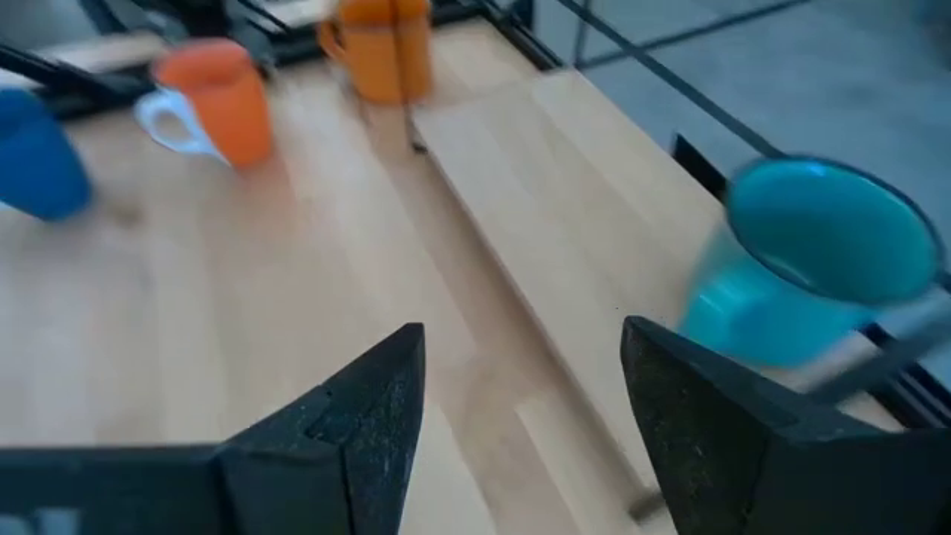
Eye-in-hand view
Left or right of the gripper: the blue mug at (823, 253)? Right
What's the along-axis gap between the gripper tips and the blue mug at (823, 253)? ~20.4 centimetres
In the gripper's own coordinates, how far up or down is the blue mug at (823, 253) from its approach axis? Down by 4.6 centimetres
